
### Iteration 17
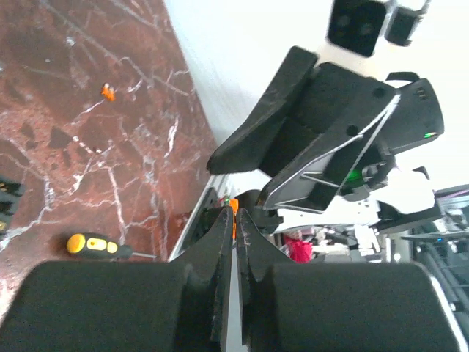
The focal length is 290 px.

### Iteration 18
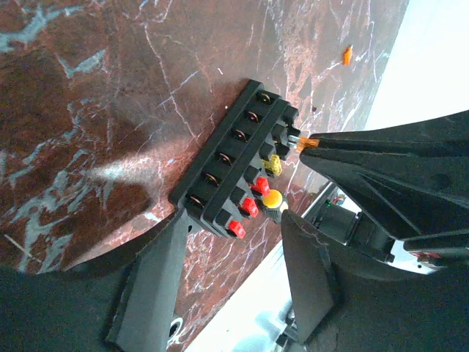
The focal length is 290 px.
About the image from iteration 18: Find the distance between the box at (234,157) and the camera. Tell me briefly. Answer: 6.3 inches.
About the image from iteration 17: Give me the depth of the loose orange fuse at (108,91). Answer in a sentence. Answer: Its depth is about 14.5 inches.
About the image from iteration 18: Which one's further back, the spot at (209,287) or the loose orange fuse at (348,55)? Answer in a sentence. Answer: The loose orange fuse at (348,55) lies farther out.
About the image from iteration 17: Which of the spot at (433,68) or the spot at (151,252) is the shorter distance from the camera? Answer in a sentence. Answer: Pretty sure it's the spot at (151,252).
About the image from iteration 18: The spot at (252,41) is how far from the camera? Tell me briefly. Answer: Maybe 6.6 inches.
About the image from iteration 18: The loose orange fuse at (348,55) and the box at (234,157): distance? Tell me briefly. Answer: Approximately 9.8 inches.
